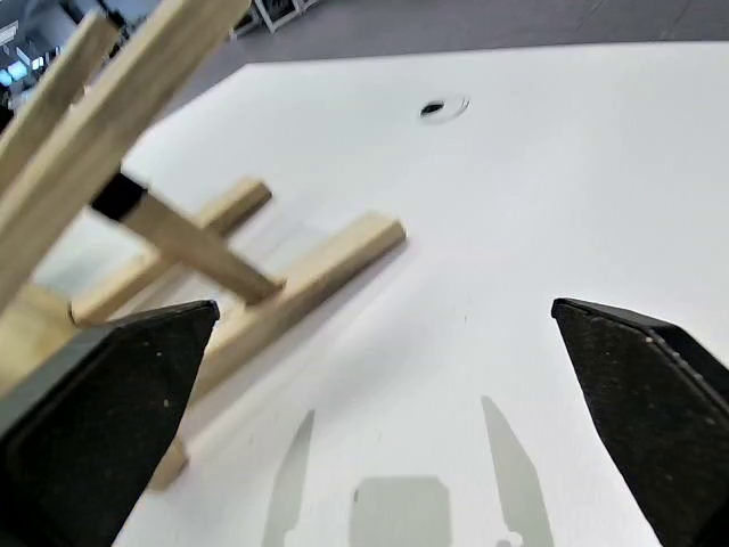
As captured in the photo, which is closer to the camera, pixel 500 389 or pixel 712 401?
pixel 712 401

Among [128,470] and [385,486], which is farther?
[385,486]

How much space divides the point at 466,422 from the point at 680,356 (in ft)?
0.450

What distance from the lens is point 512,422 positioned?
176 mm

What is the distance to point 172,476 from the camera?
22.2 centimetres

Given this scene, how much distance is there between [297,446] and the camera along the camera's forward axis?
0.208 meters

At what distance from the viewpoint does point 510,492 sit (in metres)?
0.159

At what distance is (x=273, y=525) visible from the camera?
0.607ft

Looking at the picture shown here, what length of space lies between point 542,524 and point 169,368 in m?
0.160

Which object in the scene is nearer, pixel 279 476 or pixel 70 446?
pixel 70 446

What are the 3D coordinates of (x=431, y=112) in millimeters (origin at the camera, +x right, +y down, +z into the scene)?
(65, -209, 405)

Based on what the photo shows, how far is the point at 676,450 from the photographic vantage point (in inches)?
2.32

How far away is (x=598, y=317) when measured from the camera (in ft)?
0.264

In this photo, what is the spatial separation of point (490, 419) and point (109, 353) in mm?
169

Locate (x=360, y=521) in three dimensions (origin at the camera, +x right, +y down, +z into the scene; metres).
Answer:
(-0.008, 0.115, 0.173)

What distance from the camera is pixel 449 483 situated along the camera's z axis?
170 millimetres

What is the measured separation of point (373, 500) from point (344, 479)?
0.065 ft

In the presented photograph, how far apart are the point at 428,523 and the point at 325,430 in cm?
7.6

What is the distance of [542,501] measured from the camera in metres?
0.153

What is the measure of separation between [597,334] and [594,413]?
0.019 m

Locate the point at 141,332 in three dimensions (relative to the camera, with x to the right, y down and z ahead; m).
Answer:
(-0.048, 0.008, 0.071)
